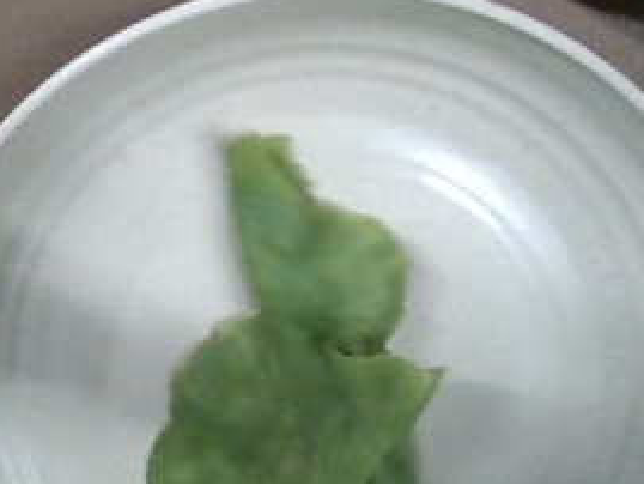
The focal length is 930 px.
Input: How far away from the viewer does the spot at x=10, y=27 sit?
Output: 20.9 cm
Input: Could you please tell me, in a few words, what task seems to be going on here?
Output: Possibly handling food on dishware
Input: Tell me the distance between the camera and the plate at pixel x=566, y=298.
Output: 22.3 cm
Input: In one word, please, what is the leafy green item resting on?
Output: Plate
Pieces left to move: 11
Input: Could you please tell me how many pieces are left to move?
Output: 11 pieces
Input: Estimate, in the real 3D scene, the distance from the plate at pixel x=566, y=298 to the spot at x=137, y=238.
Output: 10.2 cm
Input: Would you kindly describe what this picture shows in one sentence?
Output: A slightly blurry close-up shows a torn-looking, leafy green piece resting on a round, pale plate with a brownish surface visible beyond the rim.
